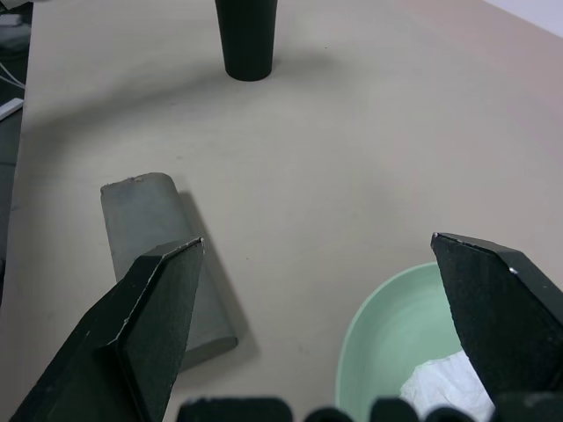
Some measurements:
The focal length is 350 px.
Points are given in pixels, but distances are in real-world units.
1. Please estimate how far the spot at (75, 213) lies from the spot at (316, 357). Tell me briefly.
approx 215 millimetres
2. Which one is closer to the lens, the spot at (316, 357) or the spot at (69, 148), in this image? Tell me briefly.
The spot at (316, 357), I think.
3. depth check: the spot at (75, 213) vs the spot at (134, 137), which is farther
Tell me briefly.
the spot at (134, 137)
4. How big is the depth gap between the spot at (327, 215) and the spot at (230, 302)? Tell me briefly.
Approximately 49 millimetres.
5. camera to the spot at (255, 273) distance pls
Tell me briefly.
Maybe 250 millimetres.
